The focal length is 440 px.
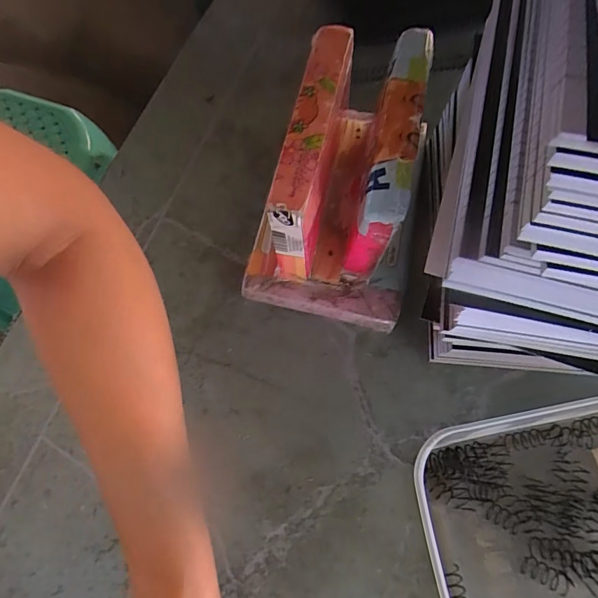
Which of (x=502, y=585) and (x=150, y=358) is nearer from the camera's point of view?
(x=150, y=358)

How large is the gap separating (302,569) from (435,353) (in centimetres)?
17.2

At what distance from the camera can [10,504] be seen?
11.62 inches

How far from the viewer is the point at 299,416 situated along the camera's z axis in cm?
32.0

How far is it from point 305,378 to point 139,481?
144 mm

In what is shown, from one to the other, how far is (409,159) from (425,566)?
10.19 inches

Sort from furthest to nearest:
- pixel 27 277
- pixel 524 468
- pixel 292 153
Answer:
1. pixel 524 468
2. pixel 292 153
3. pixel 27 277

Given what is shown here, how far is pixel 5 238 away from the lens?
19.9 centimetres

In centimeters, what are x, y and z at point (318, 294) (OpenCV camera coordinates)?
(1.5, -0.3, 33.0)

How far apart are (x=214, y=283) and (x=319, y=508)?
0.604 ft

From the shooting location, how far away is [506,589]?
278 millimetres

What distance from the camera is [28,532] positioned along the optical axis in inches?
11.40

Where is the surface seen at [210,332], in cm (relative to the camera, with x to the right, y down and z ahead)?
(-6.9, 2.6, 34.1)

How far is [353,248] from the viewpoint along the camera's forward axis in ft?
0.943

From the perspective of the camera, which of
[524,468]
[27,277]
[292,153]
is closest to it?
[27,277]

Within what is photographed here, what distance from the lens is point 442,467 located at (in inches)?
11.67

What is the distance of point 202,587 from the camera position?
0.203 m

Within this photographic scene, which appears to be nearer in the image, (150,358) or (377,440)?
(150,358)

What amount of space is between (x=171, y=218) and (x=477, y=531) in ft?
1.084

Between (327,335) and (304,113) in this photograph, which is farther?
(327,335)

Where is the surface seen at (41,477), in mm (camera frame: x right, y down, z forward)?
(-177, 123, 302)

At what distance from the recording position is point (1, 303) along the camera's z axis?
710 millimetres

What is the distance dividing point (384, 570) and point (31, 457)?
0.252 m
